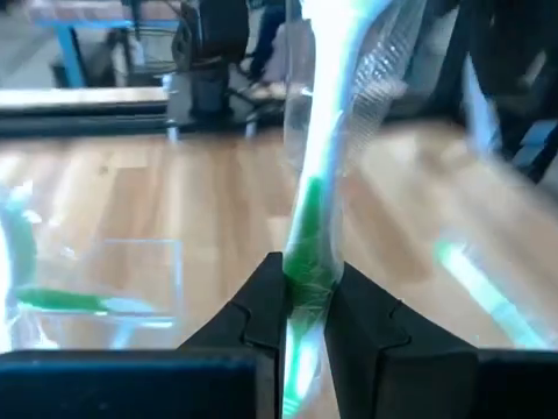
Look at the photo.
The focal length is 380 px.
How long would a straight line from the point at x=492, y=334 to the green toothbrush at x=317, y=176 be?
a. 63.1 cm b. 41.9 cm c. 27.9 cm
c
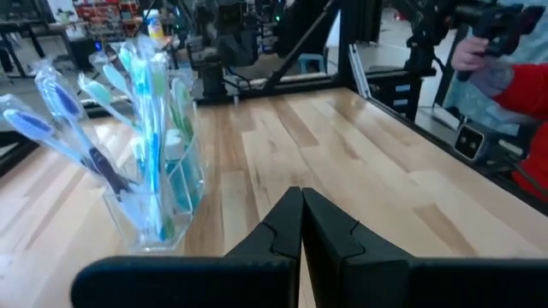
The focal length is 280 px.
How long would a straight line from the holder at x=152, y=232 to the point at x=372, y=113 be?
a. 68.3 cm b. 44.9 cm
b
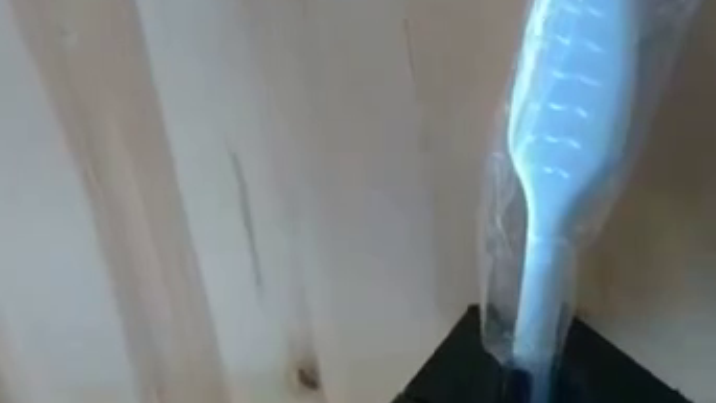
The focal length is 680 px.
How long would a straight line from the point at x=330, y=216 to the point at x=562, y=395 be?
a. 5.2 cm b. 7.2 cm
a
